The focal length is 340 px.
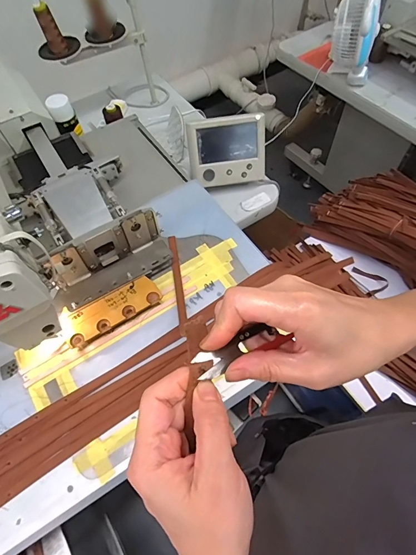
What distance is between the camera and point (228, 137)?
34.88 inches

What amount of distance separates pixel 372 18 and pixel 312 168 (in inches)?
33.57

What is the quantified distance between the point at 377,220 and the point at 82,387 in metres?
0.914

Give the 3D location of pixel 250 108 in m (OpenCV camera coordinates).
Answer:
(0.259, -1.032, 2.084)

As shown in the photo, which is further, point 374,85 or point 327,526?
point 374,85

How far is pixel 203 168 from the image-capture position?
2.966ft

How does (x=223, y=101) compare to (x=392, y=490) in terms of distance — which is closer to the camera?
(x=392, y=490)

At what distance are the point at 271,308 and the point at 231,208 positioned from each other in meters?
0.767

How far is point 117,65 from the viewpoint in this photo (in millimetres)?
1123

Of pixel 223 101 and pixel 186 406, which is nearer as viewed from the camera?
pixel 186 406

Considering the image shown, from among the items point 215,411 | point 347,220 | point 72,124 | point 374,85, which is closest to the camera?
point 215,411

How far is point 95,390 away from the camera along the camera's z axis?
57.6cm

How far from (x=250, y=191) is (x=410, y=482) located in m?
0.821

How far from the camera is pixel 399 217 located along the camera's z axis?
0.996 m

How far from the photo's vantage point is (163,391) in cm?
20.7

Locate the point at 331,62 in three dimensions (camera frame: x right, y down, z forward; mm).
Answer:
(456, -792, 1260)

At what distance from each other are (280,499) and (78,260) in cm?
48.7

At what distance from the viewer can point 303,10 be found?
2.275 m

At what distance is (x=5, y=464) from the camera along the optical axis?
522 millimetres

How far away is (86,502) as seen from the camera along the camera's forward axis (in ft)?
1.659

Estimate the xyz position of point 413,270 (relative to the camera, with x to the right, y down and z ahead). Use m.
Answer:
(0.582, -0.020, 0.968)

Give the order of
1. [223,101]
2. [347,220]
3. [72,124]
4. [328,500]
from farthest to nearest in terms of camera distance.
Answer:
[223,101]
[347,220]
[72,124]
[328,500]

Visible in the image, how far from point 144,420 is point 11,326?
0.347 meters
